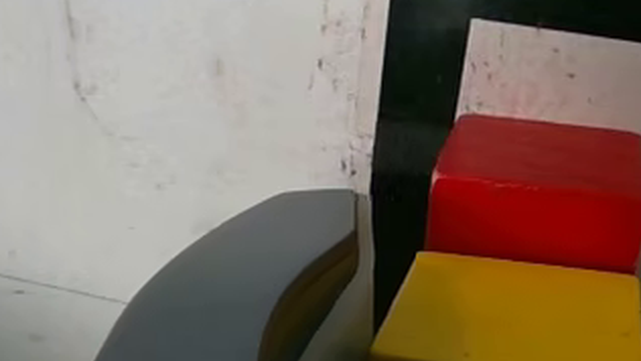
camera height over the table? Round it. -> It's 0.18 m up.
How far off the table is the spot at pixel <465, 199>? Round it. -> Its height is 0.04 m.
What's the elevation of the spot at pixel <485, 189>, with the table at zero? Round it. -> It's 0.04 m up.
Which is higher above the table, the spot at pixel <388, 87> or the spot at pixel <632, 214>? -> The spot at pixel <632, 214> is higher.
